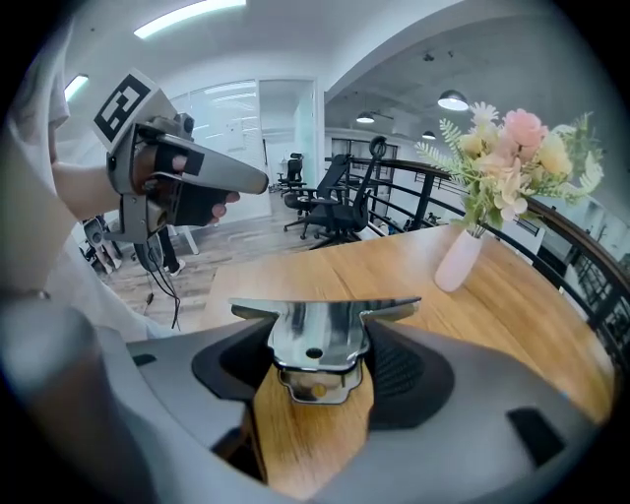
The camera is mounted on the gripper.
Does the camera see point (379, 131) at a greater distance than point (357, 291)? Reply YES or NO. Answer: YES.
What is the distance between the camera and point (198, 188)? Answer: 11 cm.
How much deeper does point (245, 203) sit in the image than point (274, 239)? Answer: 49 cm.
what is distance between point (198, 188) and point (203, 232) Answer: 271 cm.
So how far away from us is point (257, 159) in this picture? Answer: 208 cm.
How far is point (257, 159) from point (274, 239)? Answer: 139 cm.
